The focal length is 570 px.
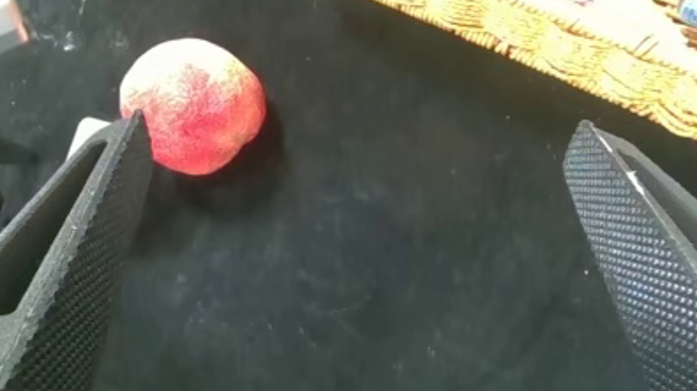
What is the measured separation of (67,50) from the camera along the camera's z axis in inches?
14.60

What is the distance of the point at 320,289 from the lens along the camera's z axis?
29.0cm

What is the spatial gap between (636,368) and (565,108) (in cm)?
11.7

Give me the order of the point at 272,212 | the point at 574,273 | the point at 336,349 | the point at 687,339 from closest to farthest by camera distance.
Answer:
1. the point at 687,339
2. the point at 574,273
3. the point at 336,349
4. the point at 272,212

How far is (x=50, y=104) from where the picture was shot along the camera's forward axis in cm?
36.5

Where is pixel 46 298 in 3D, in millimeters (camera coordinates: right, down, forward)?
(-44, 15, 81)

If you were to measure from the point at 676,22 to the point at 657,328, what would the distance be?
0.726 feet

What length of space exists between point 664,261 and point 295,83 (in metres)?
0.253

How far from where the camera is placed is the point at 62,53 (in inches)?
14.61

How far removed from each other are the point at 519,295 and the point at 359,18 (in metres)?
0.166

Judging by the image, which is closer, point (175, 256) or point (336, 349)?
point (336, 349)

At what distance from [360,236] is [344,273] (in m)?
0.020

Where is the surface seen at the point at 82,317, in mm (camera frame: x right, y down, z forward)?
(-43, 20, 91)

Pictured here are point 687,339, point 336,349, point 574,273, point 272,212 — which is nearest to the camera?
point 687,339

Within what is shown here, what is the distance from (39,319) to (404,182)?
22.3 cm

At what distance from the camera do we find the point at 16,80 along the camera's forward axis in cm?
37.9

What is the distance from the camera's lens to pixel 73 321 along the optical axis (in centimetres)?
8.8

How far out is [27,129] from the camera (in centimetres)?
36.7

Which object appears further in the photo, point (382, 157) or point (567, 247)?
point (382, 157)

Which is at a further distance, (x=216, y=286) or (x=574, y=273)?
(x=216, y=286)

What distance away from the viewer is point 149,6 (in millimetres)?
358

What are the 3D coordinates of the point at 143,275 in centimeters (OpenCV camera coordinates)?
(-11.6, 4.5, 32.1)

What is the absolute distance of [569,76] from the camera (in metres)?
0.268
